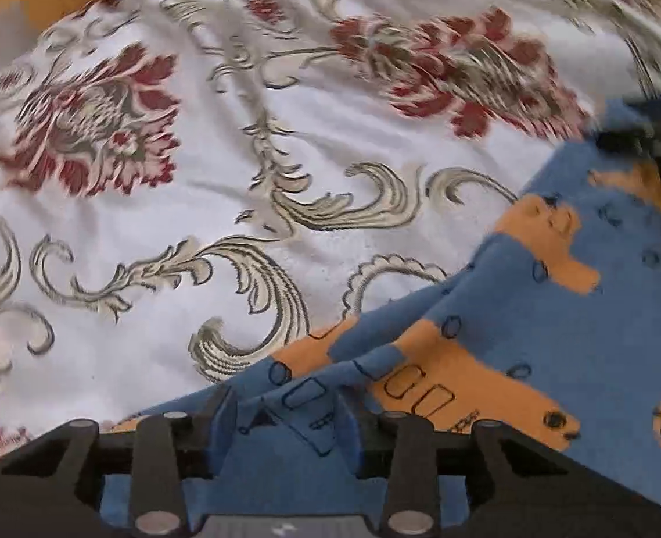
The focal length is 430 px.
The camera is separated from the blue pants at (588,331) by 157 mm.
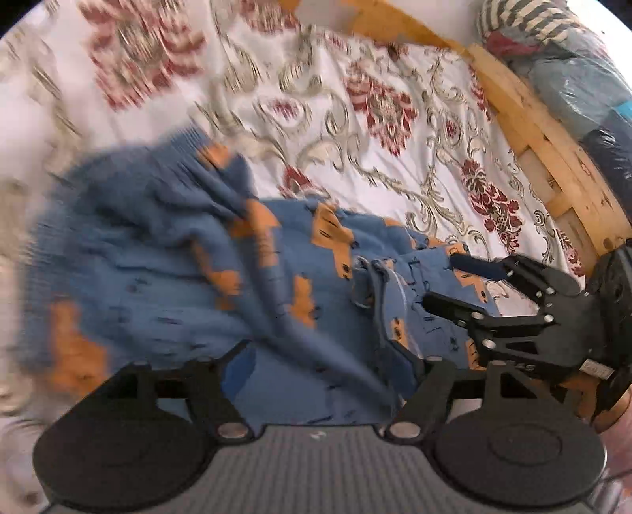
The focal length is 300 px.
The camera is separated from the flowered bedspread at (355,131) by 354 mm.
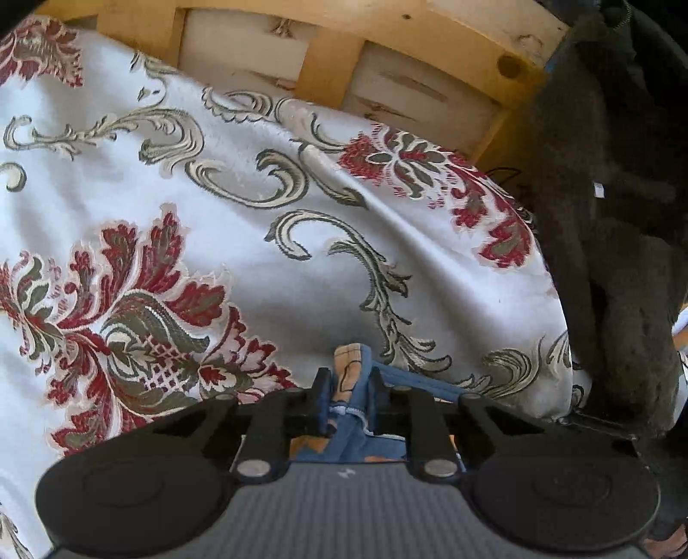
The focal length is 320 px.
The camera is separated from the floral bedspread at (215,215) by 153 mm.
